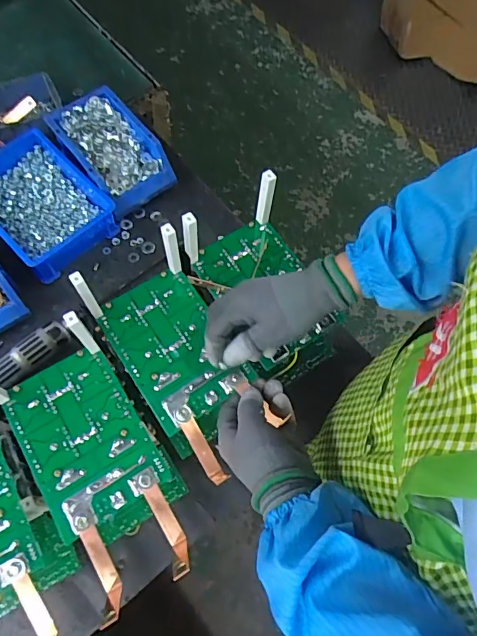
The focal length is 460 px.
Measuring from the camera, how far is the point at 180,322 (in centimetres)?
51.1

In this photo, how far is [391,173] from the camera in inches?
64.61

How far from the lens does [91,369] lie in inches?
19.23

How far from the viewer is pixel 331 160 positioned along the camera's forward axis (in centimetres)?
164.8

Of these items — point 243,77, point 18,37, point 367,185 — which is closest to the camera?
point 18,37

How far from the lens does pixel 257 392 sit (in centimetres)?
45.9

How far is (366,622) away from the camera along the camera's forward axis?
0.30m

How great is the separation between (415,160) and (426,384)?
5.200ft

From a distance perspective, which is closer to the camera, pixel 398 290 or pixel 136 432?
pixel 398 290

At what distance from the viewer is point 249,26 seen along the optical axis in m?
1.82

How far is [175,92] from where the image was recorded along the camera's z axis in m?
1.70

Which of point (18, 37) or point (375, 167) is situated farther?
point (375, 167)

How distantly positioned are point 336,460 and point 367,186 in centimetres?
134.8

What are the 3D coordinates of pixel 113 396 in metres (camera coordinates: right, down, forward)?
(-0.130, 0.082, 0.477)

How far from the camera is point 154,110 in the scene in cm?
82.0

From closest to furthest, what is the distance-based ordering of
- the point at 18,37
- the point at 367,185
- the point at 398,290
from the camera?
the point at 398,290 < the point at 18,37 < the point at 367,185

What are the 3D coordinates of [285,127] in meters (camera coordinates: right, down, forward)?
(0.171, -0.697, 1.684)

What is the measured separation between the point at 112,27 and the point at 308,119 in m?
0.86

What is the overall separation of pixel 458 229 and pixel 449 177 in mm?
48

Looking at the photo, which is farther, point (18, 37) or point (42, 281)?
point (18, 37)

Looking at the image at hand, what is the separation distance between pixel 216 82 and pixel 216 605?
67.31 inches

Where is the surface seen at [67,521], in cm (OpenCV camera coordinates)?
(-16.1, 19.1, 43.2)

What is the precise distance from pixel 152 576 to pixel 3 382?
293 mm
